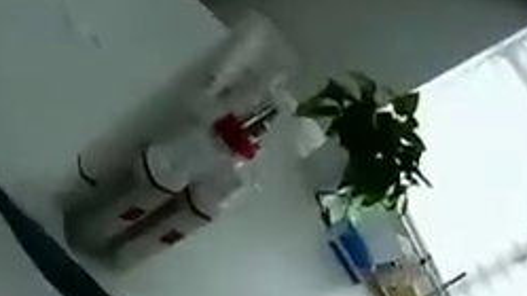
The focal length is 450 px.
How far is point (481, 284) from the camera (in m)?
2.179
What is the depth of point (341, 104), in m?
1.149
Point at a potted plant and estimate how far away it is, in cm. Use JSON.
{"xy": [371, 121], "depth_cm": 109.2}
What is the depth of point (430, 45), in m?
2.354
